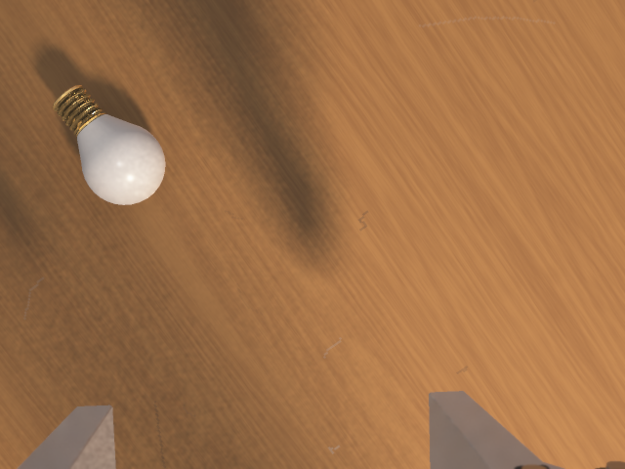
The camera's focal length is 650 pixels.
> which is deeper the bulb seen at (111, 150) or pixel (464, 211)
Pixel (464, 211)
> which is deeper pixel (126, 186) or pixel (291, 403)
Pixel (291, 403)
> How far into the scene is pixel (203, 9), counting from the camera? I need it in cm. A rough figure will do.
Approximately 21 centimeters
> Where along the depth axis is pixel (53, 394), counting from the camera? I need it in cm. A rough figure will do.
Approximately 22 centimeters
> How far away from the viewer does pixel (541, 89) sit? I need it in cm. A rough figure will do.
Approximately 22 centimeters
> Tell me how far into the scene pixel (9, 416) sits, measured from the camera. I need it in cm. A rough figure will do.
Approximately 22 centimeters
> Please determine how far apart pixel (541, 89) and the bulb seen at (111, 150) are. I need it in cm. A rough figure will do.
Approximately 14 centimeters
